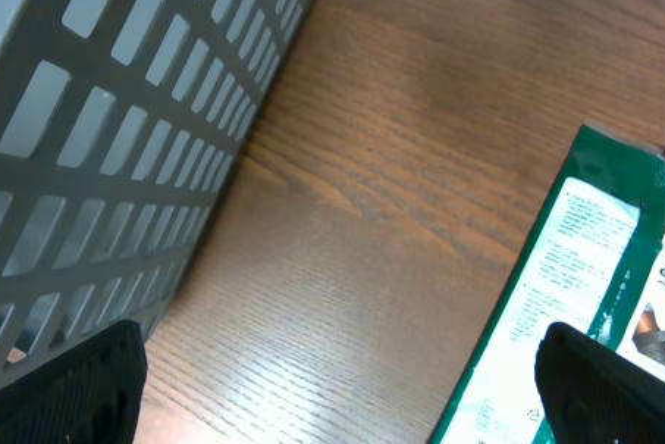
Which direction, left or right, in the camera's frame, would you tell someone to slide the gripper so it sits level with the packet seen at (642, 259) side to side?
=> right
Should someone who says the packet seen at (642, 259) appears right of the gripper in the wrist camera view be corrected?
=> no
